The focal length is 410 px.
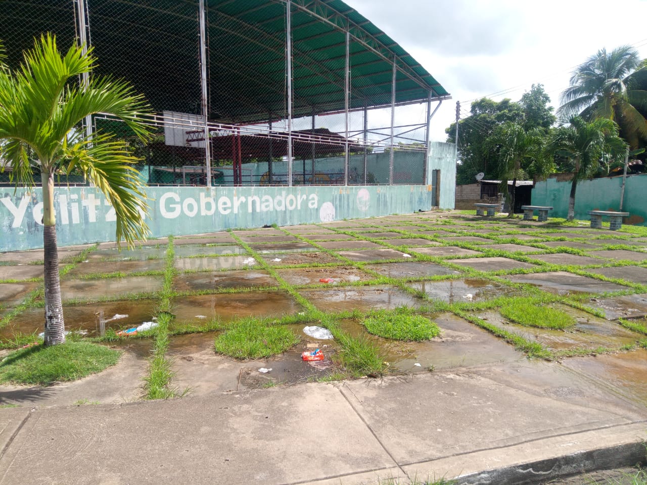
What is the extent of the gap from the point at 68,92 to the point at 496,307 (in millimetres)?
5242

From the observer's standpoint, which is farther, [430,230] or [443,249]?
[430,230]

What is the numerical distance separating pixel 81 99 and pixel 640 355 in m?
5.50

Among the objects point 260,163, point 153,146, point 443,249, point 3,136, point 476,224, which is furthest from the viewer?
point 260,163

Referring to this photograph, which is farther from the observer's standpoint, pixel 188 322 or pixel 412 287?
pixel 412 287

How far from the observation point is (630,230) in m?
14.5

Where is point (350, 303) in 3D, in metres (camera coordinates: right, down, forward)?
(0.36, 0.82, 5.50)

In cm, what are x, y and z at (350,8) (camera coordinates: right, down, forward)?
(105, -924, 1614)

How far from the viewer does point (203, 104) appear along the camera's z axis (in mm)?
12172

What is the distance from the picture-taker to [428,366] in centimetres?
361

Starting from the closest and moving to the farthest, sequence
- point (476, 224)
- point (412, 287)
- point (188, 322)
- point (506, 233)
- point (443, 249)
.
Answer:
point (188, 322)
point (412, 287)
point (443, 249)
point (506, 233)
point (476, 224)

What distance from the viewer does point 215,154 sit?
22344 mm

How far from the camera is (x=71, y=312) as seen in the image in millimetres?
4934

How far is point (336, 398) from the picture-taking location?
2990mm

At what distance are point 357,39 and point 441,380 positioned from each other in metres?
17.2

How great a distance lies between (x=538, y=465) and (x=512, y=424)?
0.34m

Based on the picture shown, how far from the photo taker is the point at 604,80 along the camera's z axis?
24.4 metres

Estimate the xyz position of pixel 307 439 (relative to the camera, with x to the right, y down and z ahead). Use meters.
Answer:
(-0.10, 1.21, 2.50)

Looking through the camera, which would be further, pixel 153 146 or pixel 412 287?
pixel 153 146

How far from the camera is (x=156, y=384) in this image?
10.2ft

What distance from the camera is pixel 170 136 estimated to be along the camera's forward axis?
51.1 feet

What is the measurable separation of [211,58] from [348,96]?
6478 millimetres

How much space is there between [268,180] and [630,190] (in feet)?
63.2
